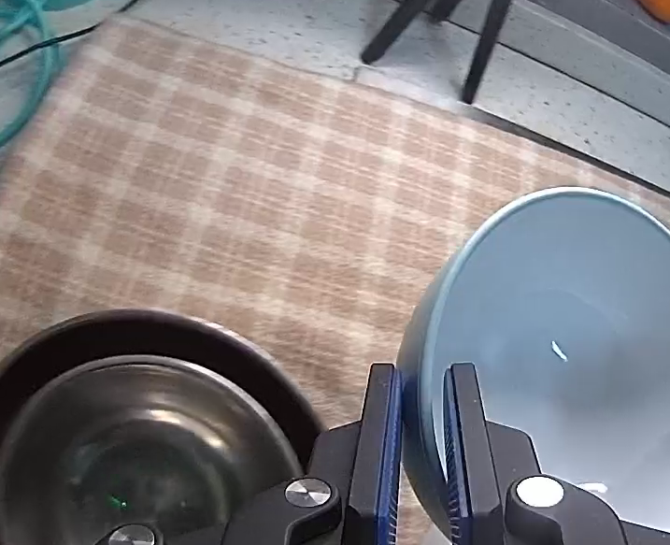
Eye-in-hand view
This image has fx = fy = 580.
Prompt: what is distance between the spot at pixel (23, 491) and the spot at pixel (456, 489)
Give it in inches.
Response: 6.6 inches

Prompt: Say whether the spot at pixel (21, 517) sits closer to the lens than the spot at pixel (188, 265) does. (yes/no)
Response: Yes

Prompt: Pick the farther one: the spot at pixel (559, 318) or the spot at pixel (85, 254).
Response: The spot at pixel (85, 254)

